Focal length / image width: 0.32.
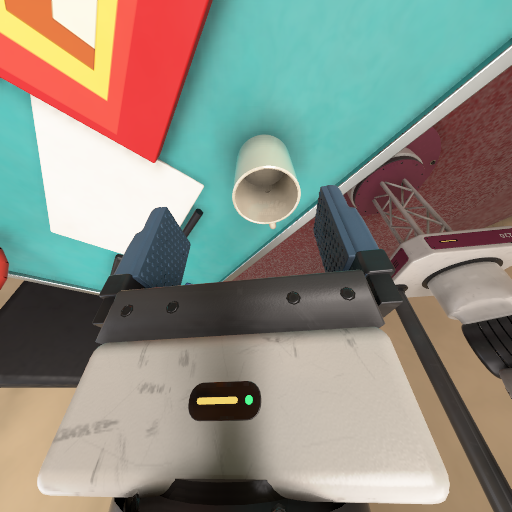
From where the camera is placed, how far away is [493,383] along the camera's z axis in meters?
1.19

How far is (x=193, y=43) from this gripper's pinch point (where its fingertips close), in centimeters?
19.3

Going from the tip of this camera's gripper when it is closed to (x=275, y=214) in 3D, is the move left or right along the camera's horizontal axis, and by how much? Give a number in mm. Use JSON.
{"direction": "right", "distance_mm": 36}

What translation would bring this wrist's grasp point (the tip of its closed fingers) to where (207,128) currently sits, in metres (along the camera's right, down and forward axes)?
(-0.061, -0.152, 0.130)

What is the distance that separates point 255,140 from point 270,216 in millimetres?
104

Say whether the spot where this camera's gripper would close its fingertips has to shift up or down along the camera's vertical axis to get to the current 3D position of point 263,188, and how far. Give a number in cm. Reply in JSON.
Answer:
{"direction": "up", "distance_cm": 9.2}

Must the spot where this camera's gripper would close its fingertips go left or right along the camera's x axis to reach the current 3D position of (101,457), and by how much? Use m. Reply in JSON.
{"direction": "left", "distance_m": 0.030}

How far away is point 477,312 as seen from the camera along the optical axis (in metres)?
0.55

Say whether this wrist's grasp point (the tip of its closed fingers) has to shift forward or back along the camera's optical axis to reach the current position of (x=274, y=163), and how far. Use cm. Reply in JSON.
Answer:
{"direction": "forward", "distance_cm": 8.2}

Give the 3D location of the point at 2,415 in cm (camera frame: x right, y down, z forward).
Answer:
(-169.2, 106.5, 123.9)

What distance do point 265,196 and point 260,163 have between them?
0.324ft

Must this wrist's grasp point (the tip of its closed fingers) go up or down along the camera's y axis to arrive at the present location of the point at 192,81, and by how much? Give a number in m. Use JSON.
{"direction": "up", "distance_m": 0.181}

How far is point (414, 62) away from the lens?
211mm

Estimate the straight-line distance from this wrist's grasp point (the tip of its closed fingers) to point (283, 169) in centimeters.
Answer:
11.5

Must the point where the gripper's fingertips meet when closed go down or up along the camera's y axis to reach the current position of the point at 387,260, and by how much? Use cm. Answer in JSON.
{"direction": "down", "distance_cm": 2.7}

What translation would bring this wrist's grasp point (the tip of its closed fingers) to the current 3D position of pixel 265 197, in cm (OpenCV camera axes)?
(2.3, -7.1, 17.9)

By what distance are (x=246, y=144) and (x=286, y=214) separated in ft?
0.37

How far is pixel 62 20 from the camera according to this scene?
6.51 inches

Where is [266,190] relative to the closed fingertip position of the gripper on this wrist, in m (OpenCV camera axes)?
(0.025, -0.087, 0.189)

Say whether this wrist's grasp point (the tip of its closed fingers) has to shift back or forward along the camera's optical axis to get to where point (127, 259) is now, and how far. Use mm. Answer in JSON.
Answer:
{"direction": "back", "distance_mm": 35}
